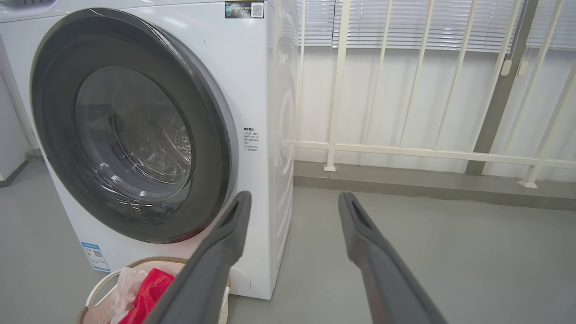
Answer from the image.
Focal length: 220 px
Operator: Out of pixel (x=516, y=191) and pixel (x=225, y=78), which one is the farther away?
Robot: Pixel (x=516, y=191) lies farther out.
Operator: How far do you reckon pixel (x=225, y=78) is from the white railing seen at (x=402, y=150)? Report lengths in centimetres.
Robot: Approximately 116.1 centimetres.
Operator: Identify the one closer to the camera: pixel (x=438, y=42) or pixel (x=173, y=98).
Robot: Should be pixel (x=173, y=98).
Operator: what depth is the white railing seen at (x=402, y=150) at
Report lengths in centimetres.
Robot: About 126.7 centimetres.
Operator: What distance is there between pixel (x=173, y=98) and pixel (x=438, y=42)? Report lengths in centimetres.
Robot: approx 129.9 centimetres
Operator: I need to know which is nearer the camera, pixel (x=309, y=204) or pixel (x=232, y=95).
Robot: I'd say pixel (x=232, y=95).
